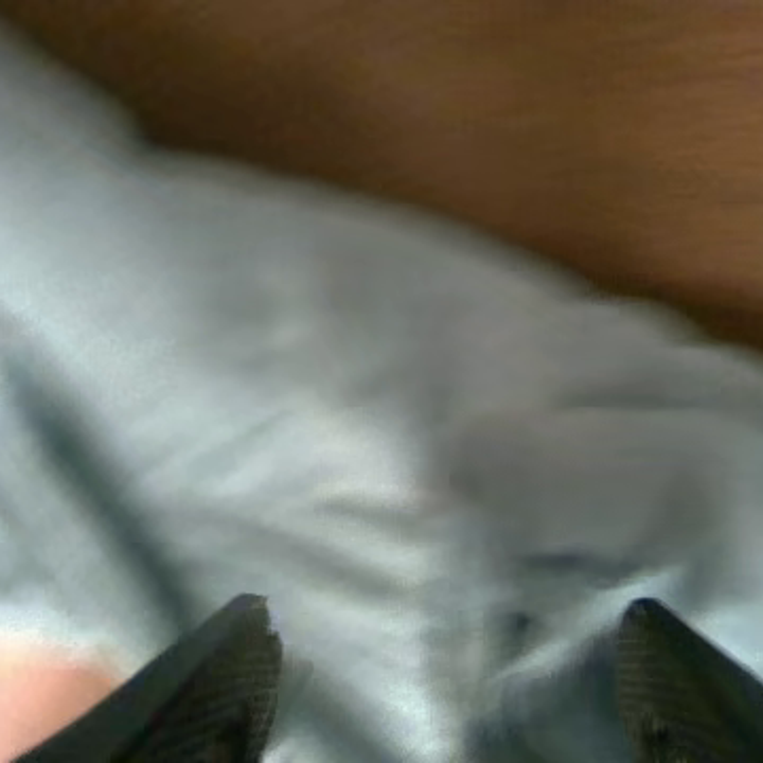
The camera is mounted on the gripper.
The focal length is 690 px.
tcp to the cloth @ (437, 446) along the approach axis, how far Answer: Along the gripper's pointing direction, the cloth @ (437, 446) lies ahead of the fingertips by 5.4 cm.
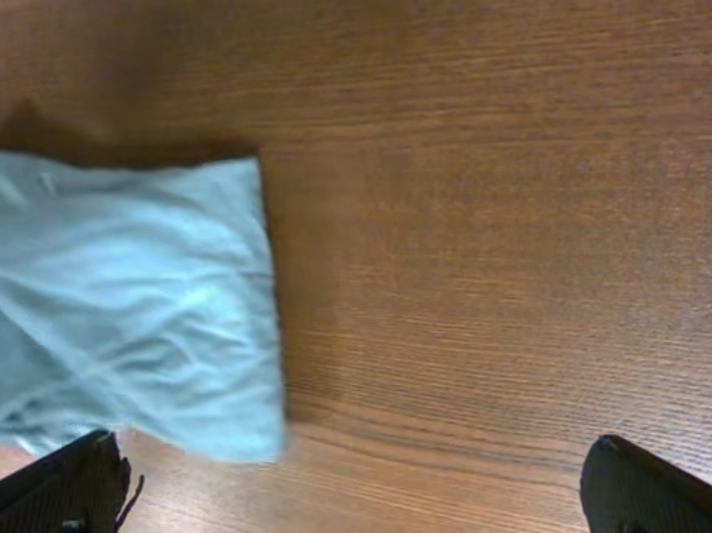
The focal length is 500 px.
tcp to the cloth @ (105, 330) along the approach axis, how far Answer: Along the gripper's pointing direction, the cloth @ (105, 330) lies ahead of the fingertips by 16.5 cm.
